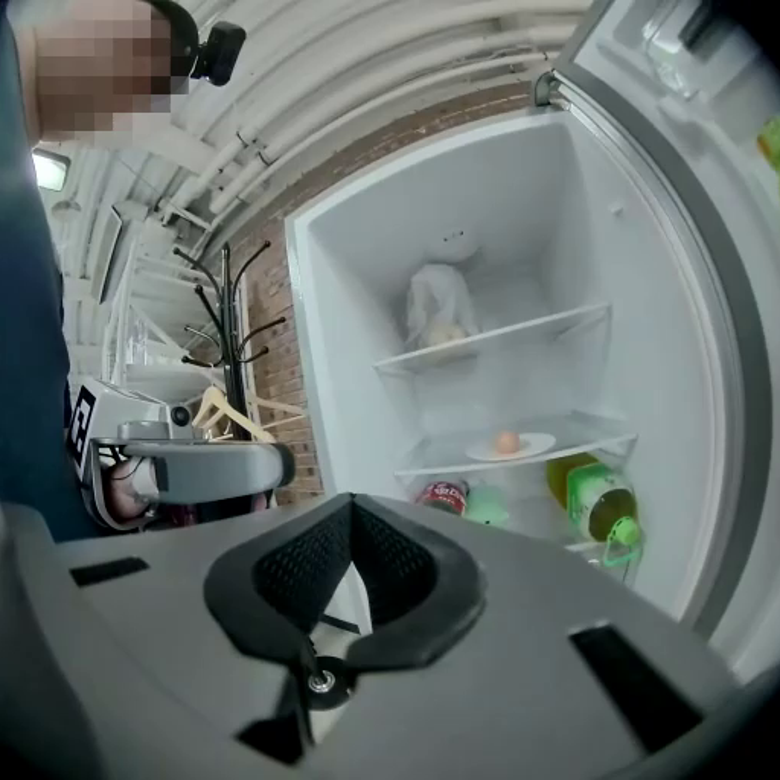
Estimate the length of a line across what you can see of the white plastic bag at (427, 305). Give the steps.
Physical size: about 13.3 cm
Edge pixels: (406, 310), (467, 297)
Size in the image = sqrt((467 - 406)^2 + (310 - 297)^2) = 62 px
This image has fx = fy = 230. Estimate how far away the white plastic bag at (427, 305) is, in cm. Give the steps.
Depth = focal length * physical size / size in the image = 230 * 13.3 / 62 = 49.3 cm
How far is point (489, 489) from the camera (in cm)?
51.0
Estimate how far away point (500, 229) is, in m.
0.35
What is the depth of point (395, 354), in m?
0.55
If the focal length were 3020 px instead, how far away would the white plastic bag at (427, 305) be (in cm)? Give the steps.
Depth = focal length * physical size / size in the image = 3020 * 13.3 / 62 = 647.8 cm
